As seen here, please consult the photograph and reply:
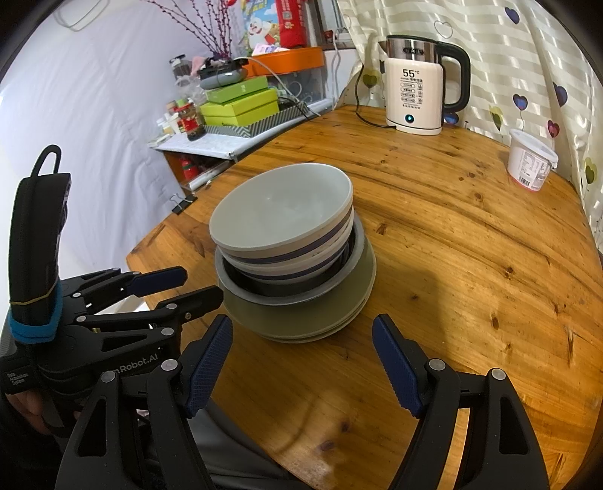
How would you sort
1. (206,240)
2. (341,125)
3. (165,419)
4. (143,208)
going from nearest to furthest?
1. (165,419)
2. (206,240)
3. (341,125)
4. (143,208)

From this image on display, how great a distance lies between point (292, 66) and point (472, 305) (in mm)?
744

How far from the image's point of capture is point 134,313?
0.107m

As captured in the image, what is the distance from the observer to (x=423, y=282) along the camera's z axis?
210 millimetres

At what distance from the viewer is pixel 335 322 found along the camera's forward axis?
16.9 centimetres

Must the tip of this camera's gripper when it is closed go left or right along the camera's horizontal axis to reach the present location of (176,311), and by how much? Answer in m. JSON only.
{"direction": "left", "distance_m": 0.076}

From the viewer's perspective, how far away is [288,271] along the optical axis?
0.147m

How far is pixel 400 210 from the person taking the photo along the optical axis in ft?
0.910

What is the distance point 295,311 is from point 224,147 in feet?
1.742

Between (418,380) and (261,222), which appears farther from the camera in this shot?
(261,222)

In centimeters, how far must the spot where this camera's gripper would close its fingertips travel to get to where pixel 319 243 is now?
4.6

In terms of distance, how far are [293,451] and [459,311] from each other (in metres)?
0.193

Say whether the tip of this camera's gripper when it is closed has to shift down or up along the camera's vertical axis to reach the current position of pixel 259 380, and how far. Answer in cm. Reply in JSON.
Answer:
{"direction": "down", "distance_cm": 7.2}

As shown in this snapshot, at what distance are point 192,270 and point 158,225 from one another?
16.7cm

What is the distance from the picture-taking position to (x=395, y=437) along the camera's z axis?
127mm

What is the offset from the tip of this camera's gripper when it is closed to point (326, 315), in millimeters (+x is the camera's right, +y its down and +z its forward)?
(19, 9, 44)

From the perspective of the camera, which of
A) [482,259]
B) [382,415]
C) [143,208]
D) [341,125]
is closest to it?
[382,415]

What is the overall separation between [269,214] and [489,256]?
0.252 metres

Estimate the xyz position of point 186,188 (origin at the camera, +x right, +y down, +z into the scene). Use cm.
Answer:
(-56.4, -33.7, 101.4)

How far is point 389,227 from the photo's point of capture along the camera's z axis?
26.3 centimetres

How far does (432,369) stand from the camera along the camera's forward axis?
68 mm

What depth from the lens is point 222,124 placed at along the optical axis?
0.596 meters

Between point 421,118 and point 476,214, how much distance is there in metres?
0.286

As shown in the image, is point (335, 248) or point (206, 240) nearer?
point (335, 248)

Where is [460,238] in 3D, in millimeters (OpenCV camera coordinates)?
(193, -21, 232)

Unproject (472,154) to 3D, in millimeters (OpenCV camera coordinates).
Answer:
(358, -212, 351)

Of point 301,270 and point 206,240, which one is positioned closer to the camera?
point 301,270
